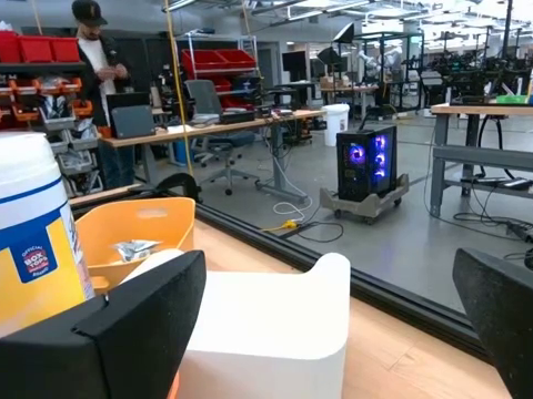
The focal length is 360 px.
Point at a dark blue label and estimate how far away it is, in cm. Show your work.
Pixel: (31, 251)
Edge pixels: (27, 237), (41, 276)
Size in pixels = √((41 − 27)² + (276 − 237)²) = 41 px
Real size ≈ 2.0 cm
Distance from the camera = focal length × real size / size in pixels = 360 × 2.0 / 41 = 17.6 cm
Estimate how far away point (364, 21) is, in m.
4.783
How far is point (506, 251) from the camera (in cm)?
216.8
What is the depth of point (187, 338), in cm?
9.3
